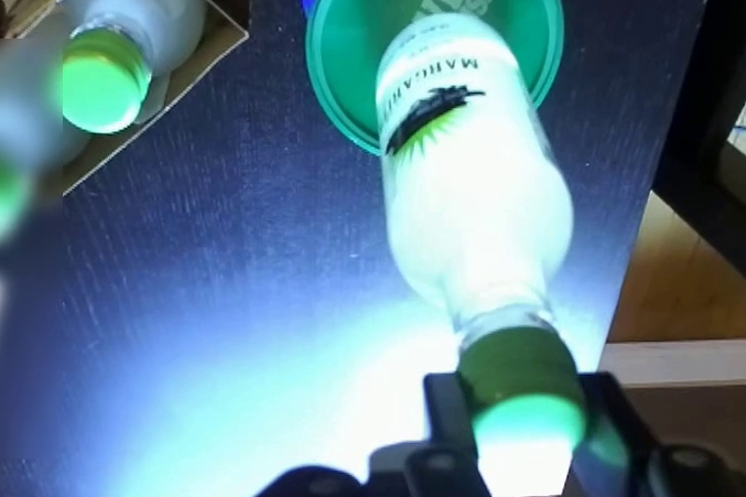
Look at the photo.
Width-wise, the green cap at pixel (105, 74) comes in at 1.0 inches.
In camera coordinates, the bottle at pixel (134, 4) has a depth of 10.3 inches.
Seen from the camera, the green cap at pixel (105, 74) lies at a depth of 9.0 inches.
